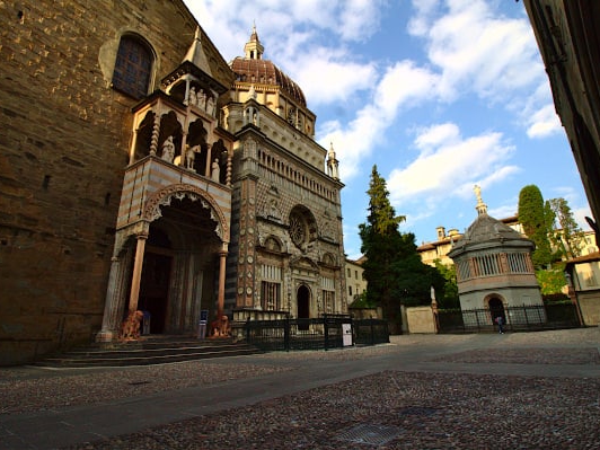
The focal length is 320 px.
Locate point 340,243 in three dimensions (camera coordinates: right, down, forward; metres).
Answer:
(3.20, 1.44, 25.66)

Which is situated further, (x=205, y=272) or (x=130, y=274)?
(x=205, y=272)

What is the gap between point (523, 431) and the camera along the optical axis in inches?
96.9

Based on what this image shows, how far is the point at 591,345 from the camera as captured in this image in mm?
9231

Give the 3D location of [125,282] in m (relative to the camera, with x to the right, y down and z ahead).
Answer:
(-7.05, 2.33, 13.17)

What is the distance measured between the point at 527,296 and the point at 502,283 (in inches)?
80.3

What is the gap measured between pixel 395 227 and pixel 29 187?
2625cm

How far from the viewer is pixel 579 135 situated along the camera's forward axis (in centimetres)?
721

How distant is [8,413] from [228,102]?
2096 cm

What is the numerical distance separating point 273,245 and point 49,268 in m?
10.8

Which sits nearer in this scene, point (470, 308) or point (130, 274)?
point (130, 274)

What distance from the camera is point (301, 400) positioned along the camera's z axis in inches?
150

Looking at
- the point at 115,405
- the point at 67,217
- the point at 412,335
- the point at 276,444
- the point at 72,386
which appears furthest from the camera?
the point at 412,335

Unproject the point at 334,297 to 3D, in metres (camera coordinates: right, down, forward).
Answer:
(2.53, 5.29, 23.62)

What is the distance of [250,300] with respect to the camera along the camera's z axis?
16.6 metres

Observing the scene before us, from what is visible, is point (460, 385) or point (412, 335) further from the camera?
point (412, 335)

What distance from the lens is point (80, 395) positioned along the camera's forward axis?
472 cm

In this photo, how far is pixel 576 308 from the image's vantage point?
22.1m

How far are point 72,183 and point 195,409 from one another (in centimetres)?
1203

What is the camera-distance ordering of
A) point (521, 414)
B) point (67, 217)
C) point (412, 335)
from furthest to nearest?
point (412, 335), point (67, 217), point (521, 414)

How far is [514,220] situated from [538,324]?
34716 mm

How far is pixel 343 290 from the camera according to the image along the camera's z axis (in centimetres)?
2431

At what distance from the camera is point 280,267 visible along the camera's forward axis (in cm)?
1950
